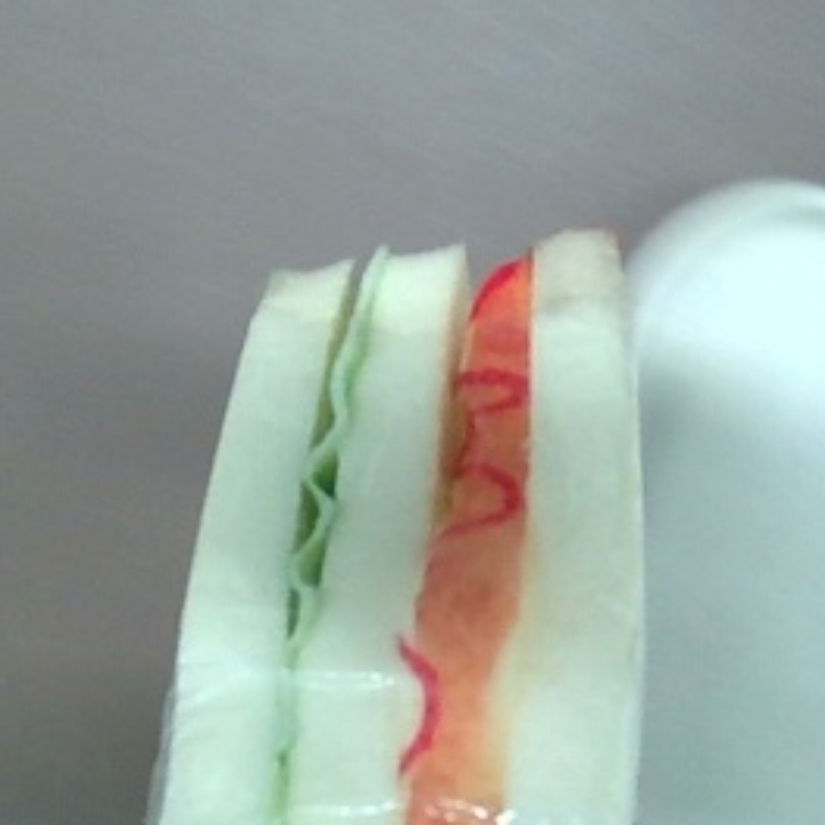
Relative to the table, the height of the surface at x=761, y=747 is 0 inches.
